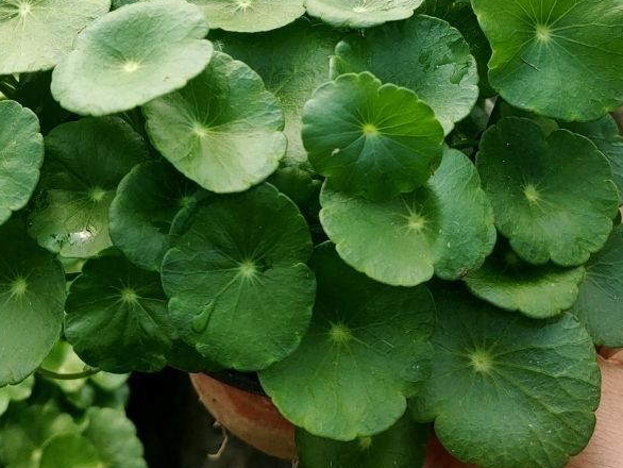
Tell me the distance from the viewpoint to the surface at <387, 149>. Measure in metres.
Estimated at 0.304 m.

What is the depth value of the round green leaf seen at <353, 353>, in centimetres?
Maybe 32.0 cm.

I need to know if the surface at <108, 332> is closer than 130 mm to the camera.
No

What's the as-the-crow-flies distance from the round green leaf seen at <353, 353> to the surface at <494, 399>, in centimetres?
About 4.3 cm.

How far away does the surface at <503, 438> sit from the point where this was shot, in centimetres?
31.4 cm from the camera.

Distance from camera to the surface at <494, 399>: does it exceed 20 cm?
Yes

